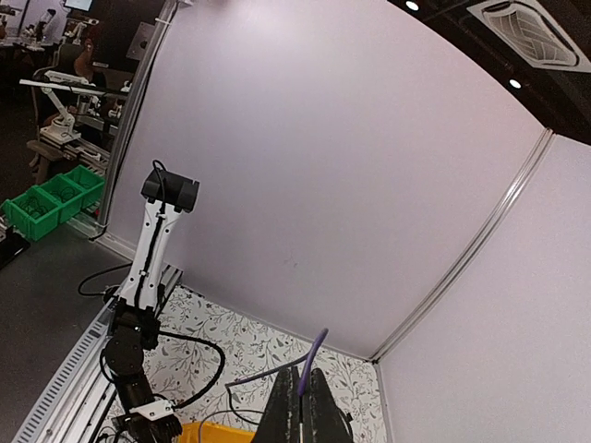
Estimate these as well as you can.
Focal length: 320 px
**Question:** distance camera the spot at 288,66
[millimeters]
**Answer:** About 681 mm

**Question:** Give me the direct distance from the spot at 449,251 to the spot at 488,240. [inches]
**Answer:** About 5.0 in

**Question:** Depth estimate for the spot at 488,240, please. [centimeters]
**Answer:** About 79.9 cm

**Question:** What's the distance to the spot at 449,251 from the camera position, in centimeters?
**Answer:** About 86.1 cm

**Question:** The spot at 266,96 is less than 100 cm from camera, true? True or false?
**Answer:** True

